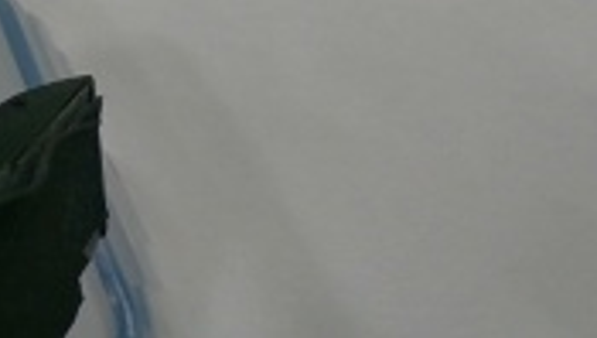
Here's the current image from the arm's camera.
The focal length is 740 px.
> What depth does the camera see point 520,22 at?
22.4cm.
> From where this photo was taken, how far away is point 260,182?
21.4cm.
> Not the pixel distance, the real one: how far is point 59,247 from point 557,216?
14.9cm.
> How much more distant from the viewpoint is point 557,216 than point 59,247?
11.6cm.
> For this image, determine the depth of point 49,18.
25.1cm.
